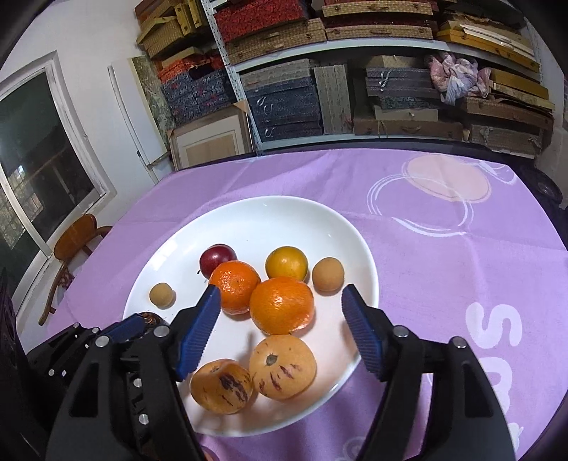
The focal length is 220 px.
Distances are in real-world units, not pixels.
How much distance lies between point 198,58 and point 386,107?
1.330m

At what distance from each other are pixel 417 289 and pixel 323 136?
1.132 m

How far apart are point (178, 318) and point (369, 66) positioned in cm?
125.2

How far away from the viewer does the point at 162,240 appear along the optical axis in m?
0.306

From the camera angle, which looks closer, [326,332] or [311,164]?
[326,332]

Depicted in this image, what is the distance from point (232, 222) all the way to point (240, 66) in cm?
112.4

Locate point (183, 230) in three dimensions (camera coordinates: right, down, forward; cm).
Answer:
(-12.9, -0.4, 27.0)

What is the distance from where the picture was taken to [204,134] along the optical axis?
1.186m

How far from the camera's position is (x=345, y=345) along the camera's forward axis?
0.433 ft

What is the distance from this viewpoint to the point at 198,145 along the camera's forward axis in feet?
4.070

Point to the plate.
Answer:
(355, 227)

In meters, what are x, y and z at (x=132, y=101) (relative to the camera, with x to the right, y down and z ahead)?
(-0.977, -0.869, 0.993)

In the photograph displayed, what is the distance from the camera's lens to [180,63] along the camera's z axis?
1026 millimetres

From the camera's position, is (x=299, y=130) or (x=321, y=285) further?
(x=299, y=130)

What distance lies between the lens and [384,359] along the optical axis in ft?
0.209

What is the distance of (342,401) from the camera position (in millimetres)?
117

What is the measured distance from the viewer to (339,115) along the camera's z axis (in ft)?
3.332

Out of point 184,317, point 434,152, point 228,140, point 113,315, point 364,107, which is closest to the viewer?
point 184,317
